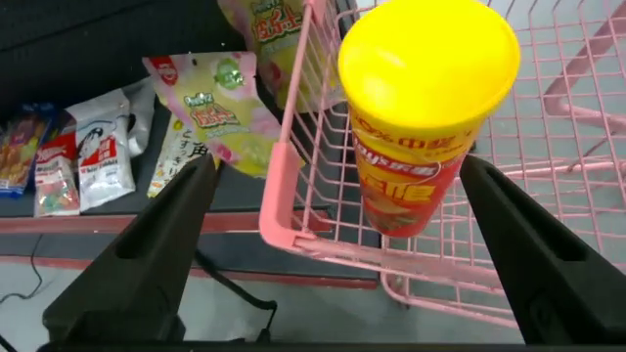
* **the point at <222, 238> camera depth:** 0.967 m
* **camera depth of the point at <290, 26>:** 0.423 m
* **the point at <586, 289> depth (from camera):** 0.068 m
* **camera-nearest of the point at <262, 330> and the point at <85, 64>:** the point at <85, 64>
* **range the point at <222, 238> to the point at <426, 57>:** 0.926 m
* **camera range gap the point at <18, 244> over the point at <426, 57>:** 1.157 m
